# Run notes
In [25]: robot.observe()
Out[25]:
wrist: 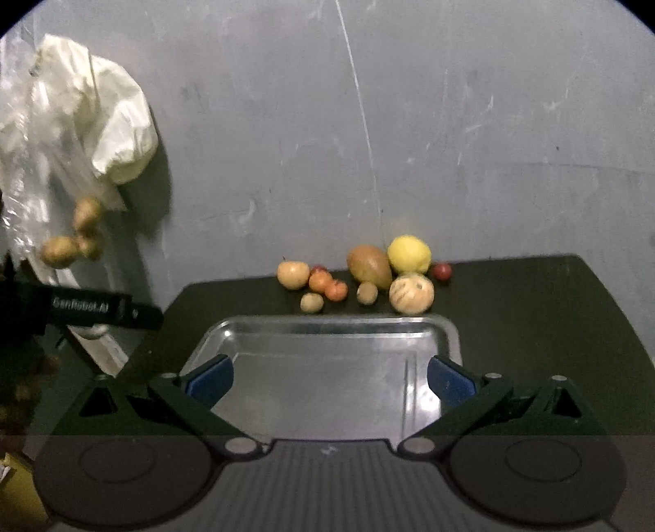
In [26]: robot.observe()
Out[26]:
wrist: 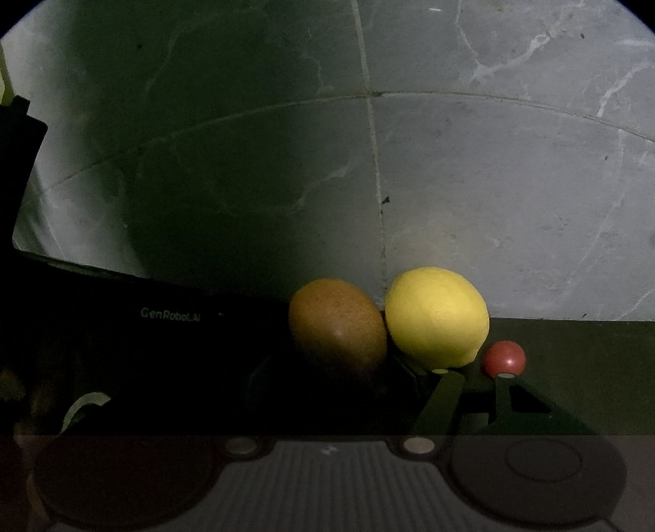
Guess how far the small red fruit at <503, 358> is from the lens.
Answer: 14.9 cm
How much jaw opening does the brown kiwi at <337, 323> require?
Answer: 6.3 cm
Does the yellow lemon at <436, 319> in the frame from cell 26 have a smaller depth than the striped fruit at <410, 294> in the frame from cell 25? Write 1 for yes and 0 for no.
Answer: 1
